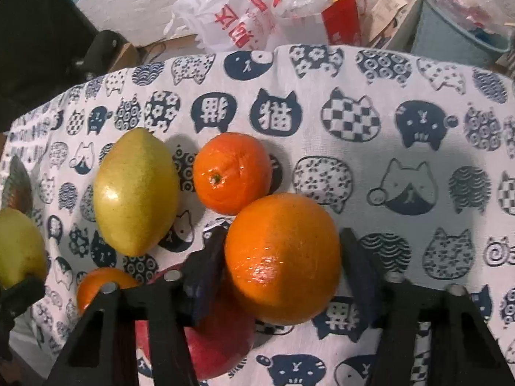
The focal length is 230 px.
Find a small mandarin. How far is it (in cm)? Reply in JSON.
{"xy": [232, 173], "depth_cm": 11.1}
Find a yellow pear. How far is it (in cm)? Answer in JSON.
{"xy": [136, 192], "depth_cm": 10.8}
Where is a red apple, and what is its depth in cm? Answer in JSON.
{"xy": [218, 343], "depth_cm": 8.2}
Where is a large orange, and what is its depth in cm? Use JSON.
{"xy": [282, 258], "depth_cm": 8.3}
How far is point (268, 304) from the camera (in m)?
0.082
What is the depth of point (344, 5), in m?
0.351
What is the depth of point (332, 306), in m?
0.126
